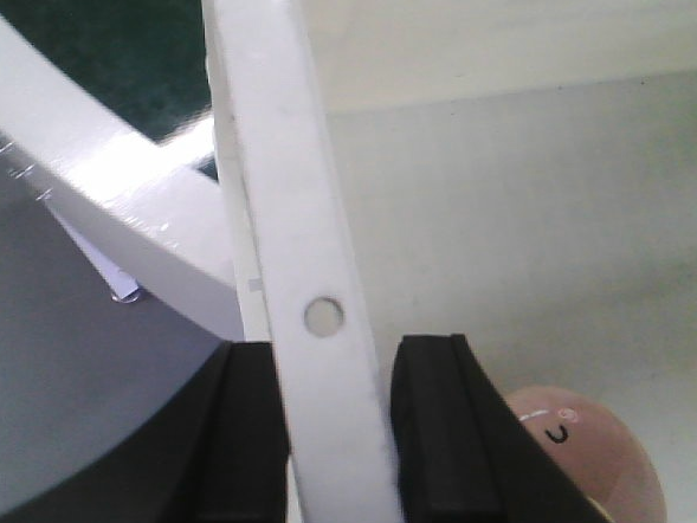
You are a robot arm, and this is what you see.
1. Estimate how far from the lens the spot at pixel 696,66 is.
Around 14.8 inches
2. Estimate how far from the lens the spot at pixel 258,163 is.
Around 3.8 inches
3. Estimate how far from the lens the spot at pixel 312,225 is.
Around 3.7 inches
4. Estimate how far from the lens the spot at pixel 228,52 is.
Around 4.0 inches
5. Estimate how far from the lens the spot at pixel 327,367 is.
Around 3.5 inches
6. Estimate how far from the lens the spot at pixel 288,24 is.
Around 4.1 inches
